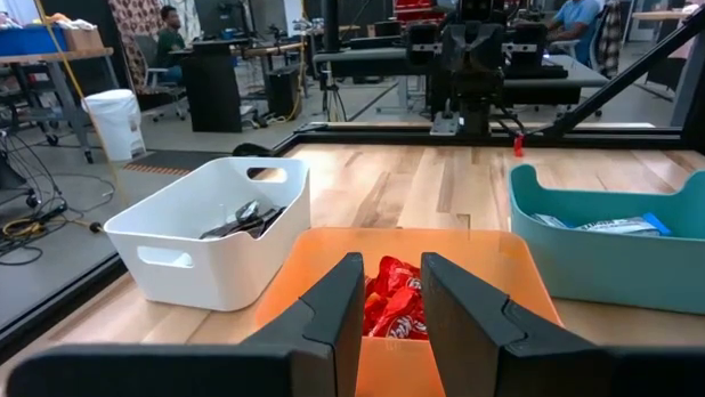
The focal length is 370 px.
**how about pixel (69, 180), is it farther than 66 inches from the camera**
Yes

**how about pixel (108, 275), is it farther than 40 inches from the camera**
No

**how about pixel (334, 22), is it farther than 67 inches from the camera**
No

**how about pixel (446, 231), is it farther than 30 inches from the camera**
No

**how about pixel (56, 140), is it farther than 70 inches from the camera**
Yes

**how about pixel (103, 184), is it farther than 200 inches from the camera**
No

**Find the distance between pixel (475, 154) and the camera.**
26.0 inches

